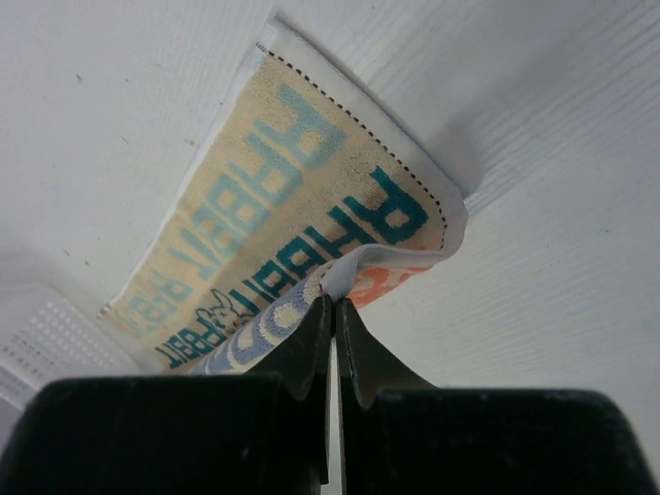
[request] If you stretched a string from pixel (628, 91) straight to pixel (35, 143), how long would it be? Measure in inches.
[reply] About 15.3 inches
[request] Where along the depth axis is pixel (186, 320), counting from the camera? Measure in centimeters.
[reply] About 43.0 centimeters
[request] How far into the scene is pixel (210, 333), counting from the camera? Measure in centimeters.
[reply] About 43.0 centimeters
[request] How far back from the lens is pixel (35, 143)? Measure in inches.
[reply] About 12.5 inches
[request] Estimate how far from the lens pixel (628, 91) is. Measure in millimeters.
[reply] About 146 millimeters
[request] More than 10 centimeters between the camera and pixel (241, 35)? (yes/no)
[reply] Yes
